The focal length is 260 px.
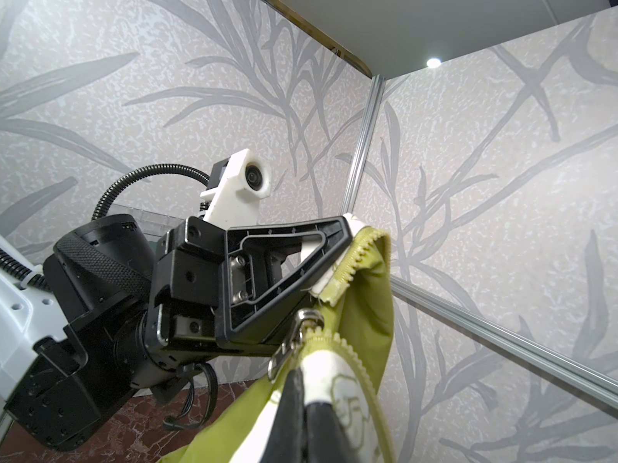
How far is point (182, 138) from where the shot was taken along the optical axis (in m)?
0.606

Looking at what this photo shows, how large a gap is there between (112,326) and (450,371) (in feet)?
2.069

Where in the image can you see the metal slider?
(301, 329)

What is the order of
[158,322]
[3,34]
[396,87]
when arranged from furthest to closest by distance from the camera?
[396,87] → [3,34] → [158,322]

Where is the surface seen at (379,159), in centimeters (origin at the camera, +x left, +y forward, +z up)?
(-21.7, 82.5, 20.9)

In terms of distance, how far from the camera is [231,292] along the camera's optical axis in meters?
0.144

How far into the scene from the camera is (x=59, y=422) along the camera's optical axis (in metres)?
0.170

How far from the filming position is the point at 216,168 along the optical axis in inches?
8.65

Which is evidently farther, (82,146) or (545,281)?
(82,146)

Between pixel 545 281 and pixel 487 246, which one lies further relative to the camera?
pixel 487 246

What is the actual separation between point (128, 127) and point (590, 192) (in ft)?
2.853

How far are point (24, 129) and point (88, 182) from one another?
122mm

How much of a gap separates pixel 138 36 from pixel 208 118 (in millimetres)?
187

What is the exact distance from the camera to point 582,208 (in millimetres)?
449

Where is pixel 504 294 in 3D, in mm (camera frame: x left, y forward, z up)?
(-378, 517, -115)

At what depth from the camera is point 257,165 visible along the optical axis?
212 millimetres

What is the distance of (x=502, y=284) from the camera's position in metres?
0.523

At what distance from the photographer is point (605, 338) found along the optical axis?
409mm
